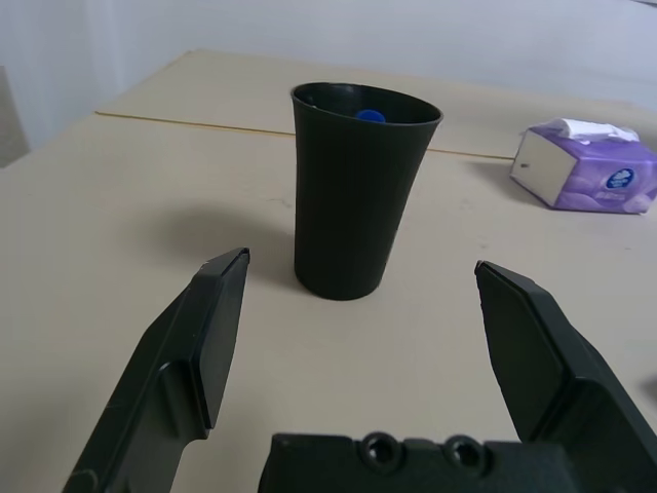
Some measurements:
Question: Which one is deeper in the image, point x=385, y=281 or point x=619, y=174?
Answer: point x=619, y=174

Question: What's the depth to point x=74, y=119?
Answer: approx. 106.2 cm

Question: please estimate depth for point x=285, y=340
Answer: approx. 22.5 cm

Question: farther from camera: point x=581, y=209 than point x=480, y=354?
Answer: yes

Question: How far is point x=380, y=385 from me, looking through this camera?
Answer: approx. 20.9 cm

Question: Straight-line distance, point x=385, y=281 to point x=285, y=340?
Answer: approx. 9.0 cm

